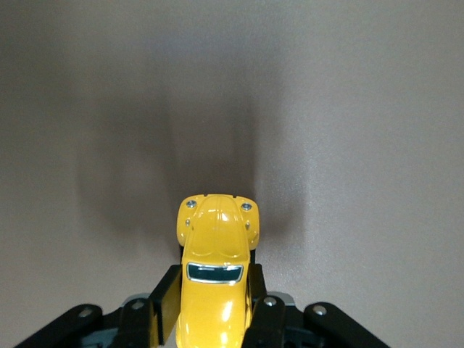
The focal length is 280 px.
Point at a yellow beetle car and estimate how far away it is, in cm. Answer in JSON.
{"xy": [218, 225], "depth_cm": 14.4}
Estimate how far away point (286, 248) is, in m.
0.17
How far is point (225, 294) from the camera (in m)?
0.14
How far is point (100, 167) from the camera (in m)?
0.17
